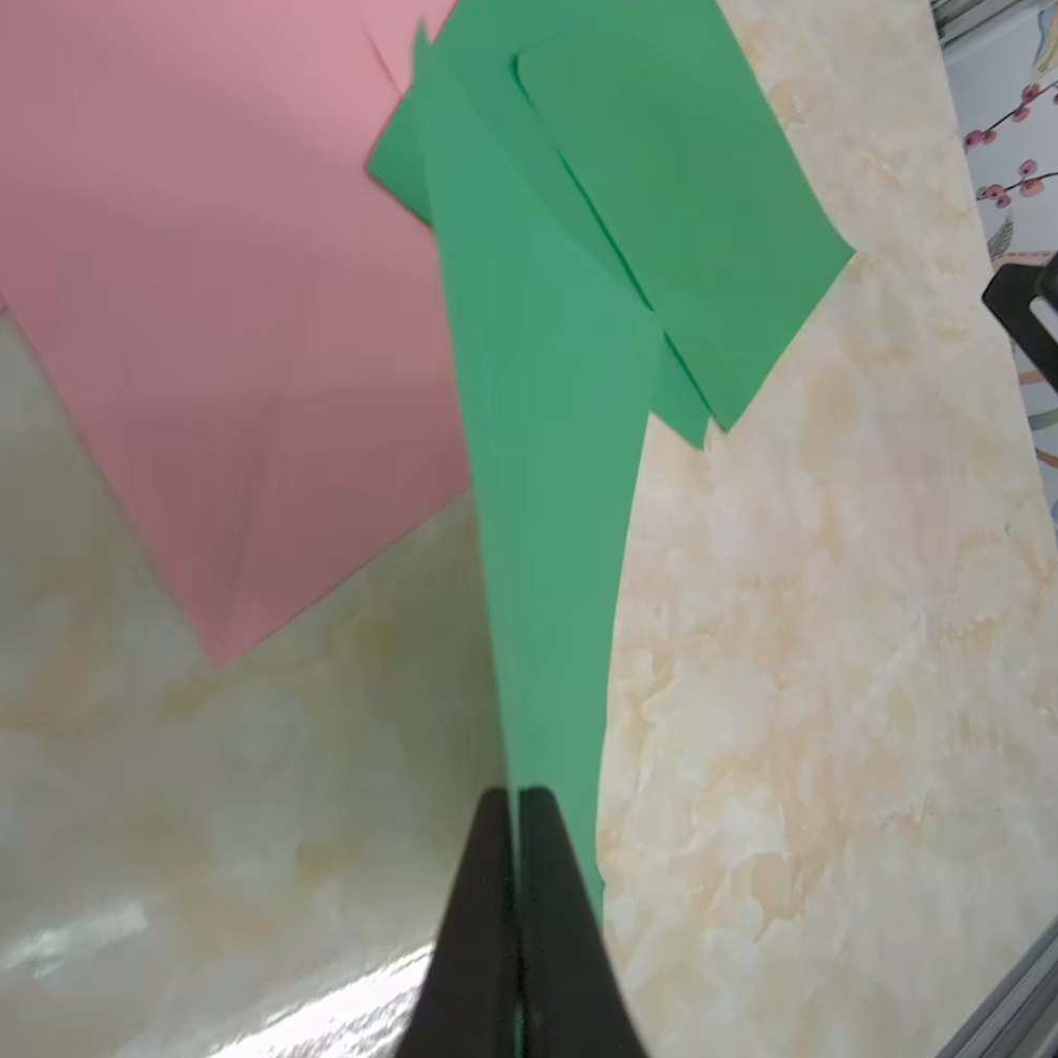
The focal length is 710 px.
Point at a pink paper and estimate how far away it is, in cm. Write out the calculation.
Pixel: (146, 109)
Endpoints: (24, 334), (378, 131)
Apparent size = √((378 − 24)² + (334 − 131)²) = 408 px
Actual size ≈ 13.2 cm
Depth = focal length × actual size ÷ apparent size = 710 × 13.2 ÷ 408 = 23.0 cm
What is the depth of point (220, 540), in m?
0.200
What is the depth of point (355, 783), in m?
0.208
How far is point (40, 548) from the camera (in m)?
0.176
